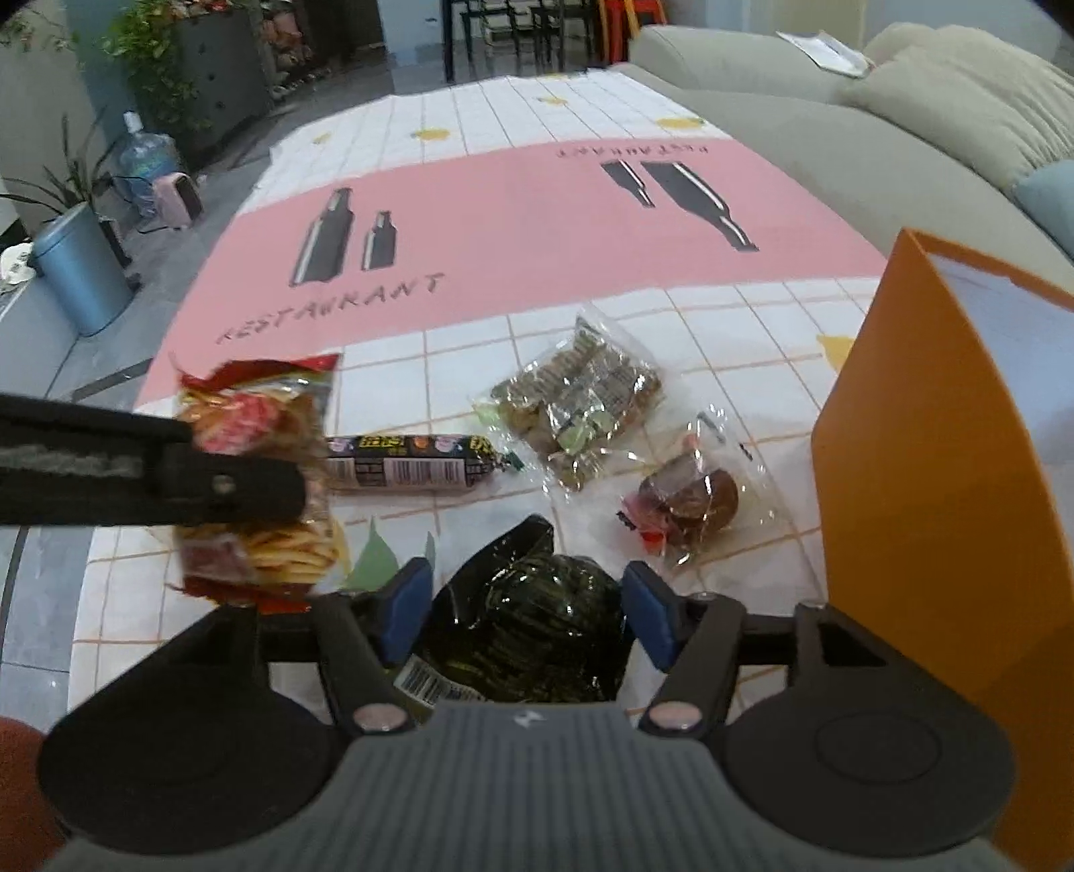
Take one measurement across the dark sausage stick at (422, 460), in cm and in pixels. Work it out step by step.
True size ≈ 2.4 cm
Endpoints: (422, 434), (422, 492)
Size in the image = 492 - 434 = 58 px
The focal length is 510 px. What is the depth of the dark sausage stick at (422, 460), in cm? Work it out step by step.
Distance from the camera = focal length · true size / size in the image = 510 · 2.4 / 58 = 21.1 cm
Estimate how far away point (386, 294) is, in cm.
31.1
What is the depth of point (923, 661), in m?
0.100
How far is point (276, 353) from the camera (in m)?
0.287
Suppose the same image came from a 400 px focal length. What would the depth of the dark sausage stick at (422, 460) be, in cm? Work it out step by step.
Distance from the camera = focal length · true size / size in the image = 400 · 2.4 / 58 = 16.6 cm
